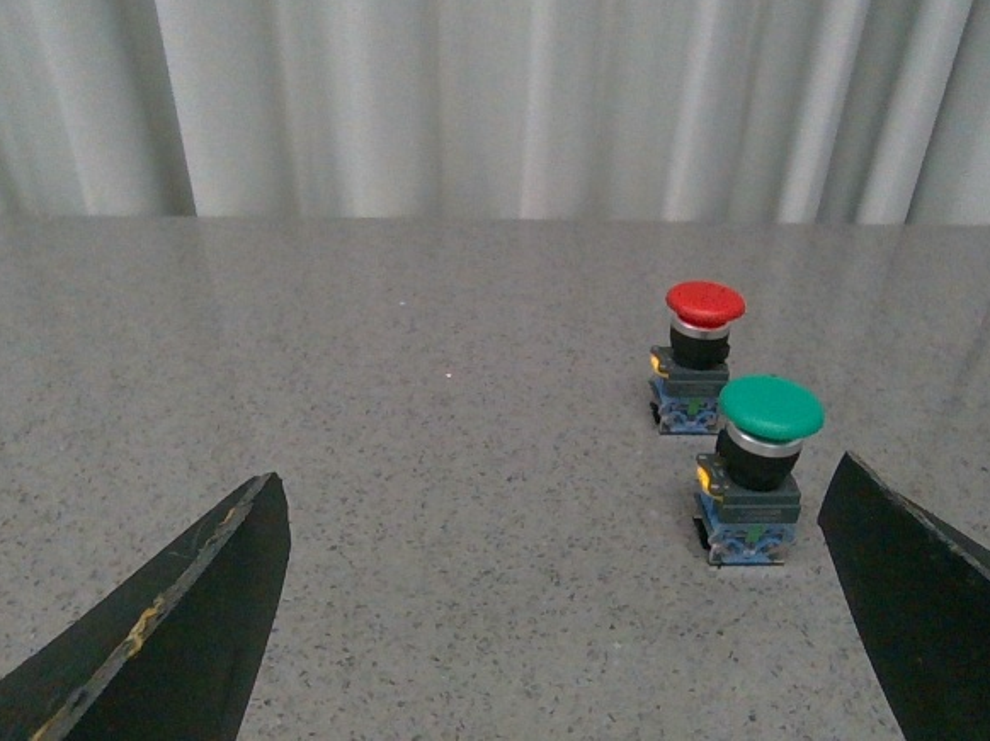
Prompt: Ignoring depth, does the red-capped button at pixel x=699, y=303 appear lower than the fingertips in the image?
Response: No.

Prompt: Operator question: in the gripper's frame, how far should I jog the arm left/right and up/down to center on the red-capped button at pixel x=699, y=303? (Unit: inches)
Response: It's 3.9 in to the right and 3.2 in down in the gripper's frame.

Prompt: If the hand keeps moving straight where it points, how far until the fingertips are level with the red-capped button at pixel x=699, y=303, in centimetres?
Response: Around 22.4 cm forward.

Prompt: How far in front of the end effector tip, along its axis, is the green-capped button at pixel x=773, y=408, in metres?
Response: Approximately 0.134 m.

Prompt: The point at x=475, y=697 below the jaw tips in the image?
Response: Yes.

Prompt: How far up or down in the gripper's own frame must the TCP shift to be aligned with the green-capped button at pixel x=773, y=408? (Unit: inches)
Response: Move 3.2 in down.

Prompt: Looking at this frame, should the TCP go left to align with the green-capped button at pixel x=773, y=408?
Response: no

